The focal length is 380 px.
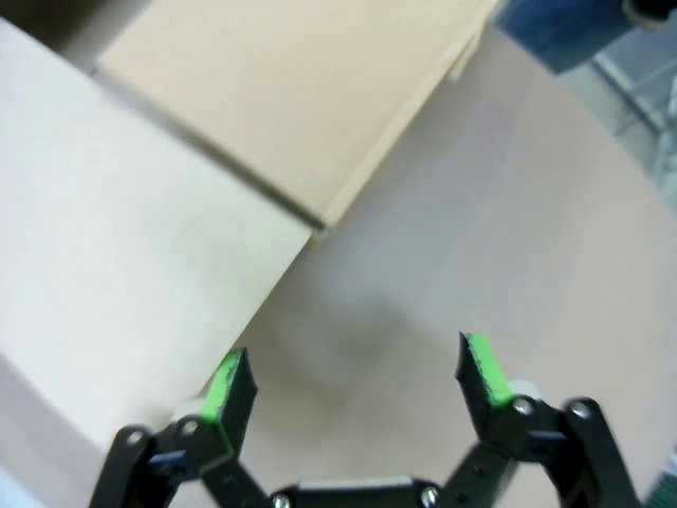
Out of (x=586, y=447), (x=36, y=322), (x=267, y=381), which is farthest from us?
(x=267, y=381)

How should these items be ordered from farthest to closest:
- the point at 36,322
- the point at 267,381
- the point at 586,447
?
1. the point at 267,381
2. the point at 36,322
3. the point at 586,447

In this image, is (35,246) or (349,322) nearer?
(35,246)

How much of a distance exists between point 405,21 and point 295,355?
21.0cm

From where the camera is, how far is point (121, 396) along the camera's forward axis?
0.458 feet

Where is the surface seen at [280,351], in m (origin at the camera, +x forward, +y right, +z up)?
(0.252, -0.039, -0.060)

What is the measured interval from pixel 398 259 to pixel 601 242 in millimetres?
189

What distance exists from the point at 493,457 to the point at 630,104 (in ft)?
6.15

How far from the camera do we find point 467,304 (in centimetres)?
26.7

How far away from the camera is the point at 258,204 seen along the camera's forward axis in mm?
146

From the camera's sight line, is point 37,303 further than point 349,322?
No

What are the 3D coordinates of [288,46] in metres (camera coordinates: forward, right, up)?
(0.147, -0.022, 0.093)

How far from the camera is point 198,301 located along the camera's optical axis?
14.4cm

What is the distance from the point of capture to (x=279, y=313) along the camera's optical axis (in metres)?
0.25

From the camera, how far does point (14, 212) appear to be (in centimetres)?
13.6

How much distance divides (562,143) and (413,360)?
8.65 inches

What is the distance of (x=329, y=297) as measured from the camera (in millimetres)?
256

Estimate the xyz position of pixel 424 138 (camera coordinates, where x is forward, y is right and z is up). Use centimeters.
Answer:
(26.6, 6.2, 9.0)

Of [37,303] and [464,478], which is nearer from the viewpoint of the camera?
[464,478]

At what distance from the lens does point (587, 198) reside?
0.921 ft

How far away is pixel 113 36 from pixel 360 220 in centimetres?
25.7

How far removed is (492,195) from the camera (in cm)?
27.0

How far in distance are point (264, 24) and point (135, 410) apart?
0.18m
